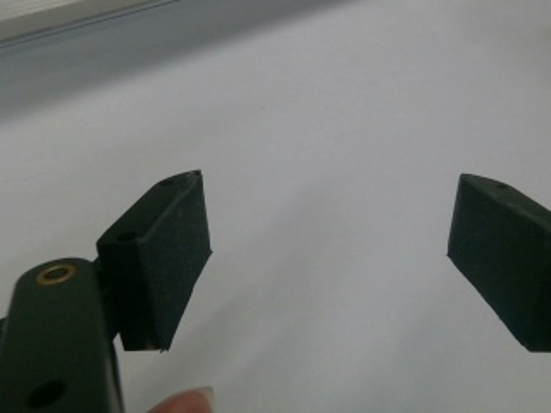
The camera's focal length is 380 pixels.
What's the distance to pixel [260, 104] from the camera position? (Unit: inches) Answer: 8.2 inches
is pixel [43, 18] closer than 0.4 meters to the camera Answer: yes
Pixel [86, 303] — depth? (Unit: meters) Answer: 0.066 meters
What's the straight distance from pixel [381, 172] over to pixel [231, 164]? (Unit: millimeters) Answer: 80 millimeters
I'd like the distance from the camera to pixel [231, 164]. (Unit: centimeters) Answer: 18.5 centimeters
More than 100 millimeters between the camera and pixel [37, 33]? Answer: yes
